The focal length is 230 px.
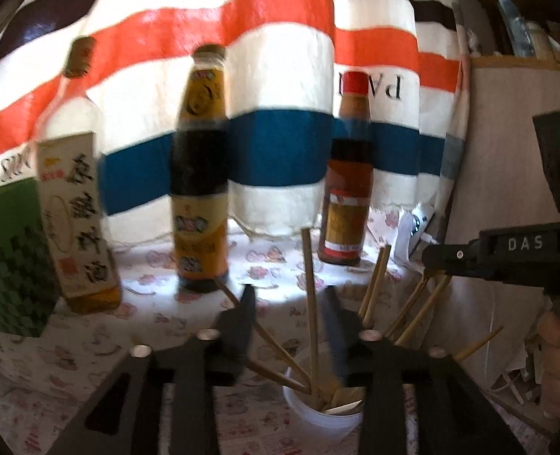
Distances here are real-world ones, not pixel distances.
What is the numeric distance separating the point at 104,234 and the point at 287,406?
0.28 metres

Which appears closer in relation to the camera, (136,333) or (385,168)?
(136,333)

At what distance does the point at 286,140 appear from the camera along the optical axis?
0.17m

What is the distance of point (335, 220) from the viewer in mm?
282

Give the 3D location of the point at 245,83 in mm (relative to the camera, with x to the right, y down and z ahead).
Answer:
(-30, -122, 169)

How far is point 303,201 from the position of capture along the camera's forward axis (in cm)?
19.8

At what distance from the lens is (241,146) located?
18.8cm

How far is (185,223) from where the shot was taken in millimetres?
199

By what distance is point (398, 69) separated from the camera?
0.696ft

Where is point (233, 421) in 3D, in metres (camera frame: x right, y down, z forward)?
(-0.058, 0.231, 0.203)

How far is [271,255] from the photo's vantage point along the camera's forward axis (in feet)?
1.03

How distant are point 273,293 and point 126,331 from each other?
15.5 centimetres

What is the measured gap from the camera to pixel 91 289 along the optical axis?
156mm

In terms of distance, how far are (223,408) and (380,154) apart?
0.38 m

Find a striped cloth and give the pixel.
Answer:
(250,24)

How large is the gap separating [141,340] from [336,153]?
297mm

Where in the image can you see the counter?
(80, 364)

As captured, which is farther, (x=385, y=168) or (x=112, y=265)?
(x=385, y=168)

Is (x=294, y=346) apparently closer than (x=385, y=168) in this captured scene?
Yes
